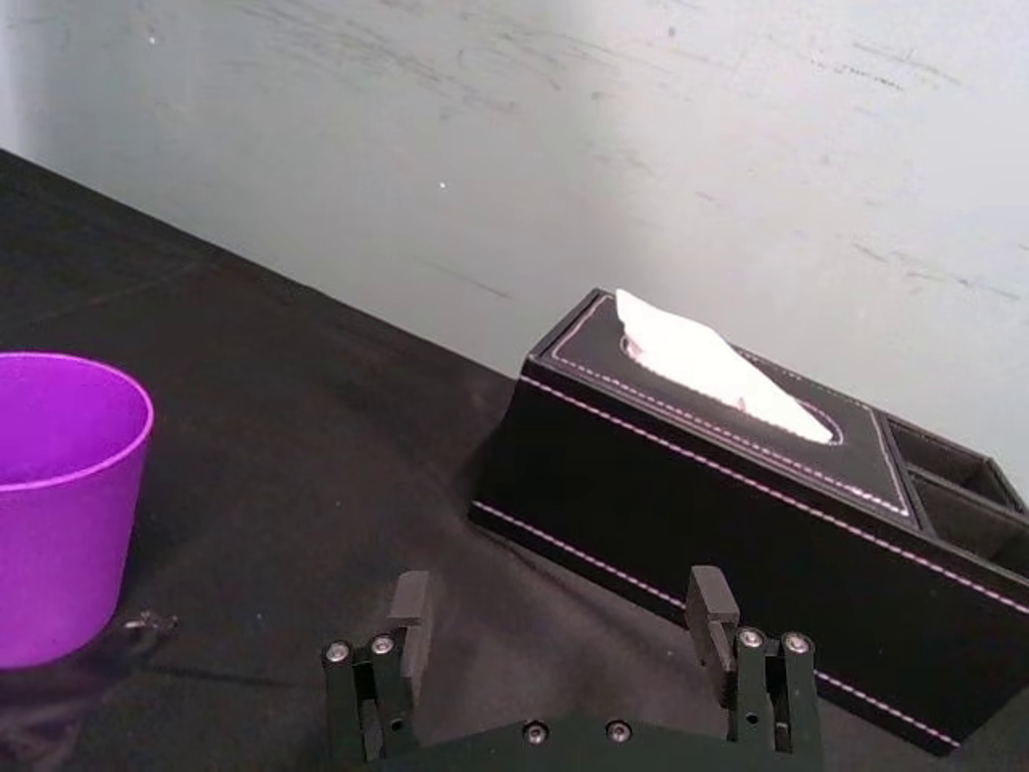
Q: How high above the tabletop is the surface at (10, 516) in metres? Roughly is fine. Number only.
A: 0.07
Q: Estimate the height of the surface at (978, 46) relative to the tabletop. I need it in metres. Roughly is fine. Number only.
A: 0.30
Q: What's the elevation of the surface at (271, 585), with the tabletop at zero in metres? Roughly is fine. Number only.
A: 0.00
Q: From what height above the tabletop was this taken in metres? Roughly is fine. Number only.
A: 0.21
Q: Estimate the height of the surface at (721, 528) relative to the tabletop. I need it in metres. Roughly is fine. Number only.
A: 0.06
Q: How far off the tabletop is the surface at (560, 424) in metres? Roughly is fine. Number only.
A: 0.07
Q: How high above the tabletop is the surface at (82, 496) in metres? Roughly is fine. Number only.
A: 0.07
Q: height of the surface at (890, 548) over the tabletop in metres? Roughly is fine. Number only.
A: 0.08
